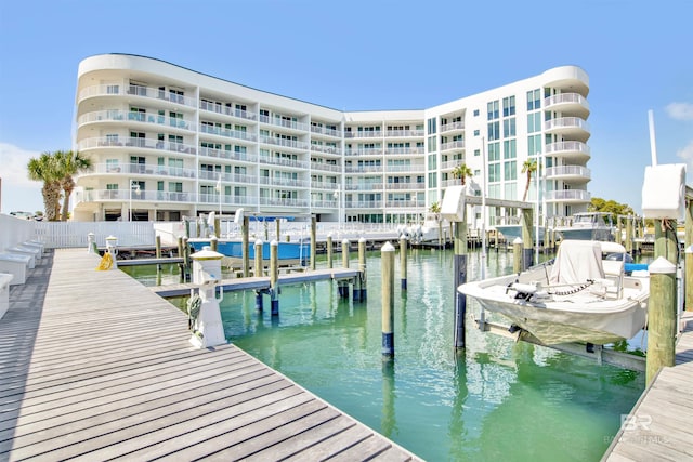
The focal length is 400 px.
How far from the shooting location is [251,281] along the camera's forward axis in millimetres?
13531

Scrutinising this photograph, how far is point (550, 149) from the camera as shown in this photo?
137 ft

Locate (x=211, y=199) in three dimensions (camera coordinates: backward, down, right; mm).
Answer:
(-41000, -3184, -13669)

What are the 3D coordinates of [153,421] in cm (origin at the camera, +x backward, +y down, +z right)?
(-390, 184, -186)

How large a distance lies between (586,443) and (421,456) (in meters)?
2.39

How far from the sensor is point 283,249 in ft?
78.0

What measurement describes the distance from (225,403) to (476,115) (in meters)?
51.0

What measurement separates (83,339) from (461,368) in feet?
23.4

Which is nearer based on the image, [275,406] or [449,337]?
[275,406]

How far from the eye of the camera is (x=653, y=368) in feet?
17.6

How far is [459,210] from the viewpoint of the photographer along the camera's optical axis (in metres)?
8.29

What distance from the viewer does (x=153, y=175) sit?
3706 centimetres

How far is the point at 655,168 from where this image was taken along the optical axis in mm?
6844

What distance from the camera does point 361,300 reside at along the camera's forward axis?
15500 mm

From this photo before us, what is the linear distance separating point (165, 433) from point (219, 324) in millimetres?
2648

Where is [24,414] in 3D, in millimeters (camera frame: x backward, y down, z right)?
(-3982, 1813, -3173)

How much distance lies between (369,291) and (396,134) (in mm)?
42598

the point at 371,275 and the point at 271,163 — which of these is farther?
the point at 271,163

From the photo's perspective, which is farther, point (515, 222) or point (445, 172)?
point (445, 172)

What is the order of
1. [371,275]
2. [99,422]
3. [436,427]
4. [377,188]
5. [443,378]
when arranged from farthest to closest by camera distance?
[377,188], [371,275], [443,378], [436,427], [99,422]

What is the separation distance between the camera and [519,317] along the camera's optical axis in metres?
6.86

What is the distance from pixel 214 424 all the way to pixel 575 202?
150ft

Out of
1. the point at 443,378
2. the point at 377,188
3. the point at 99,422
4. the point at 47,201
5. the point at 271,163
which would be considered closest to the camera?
the point at 99,422
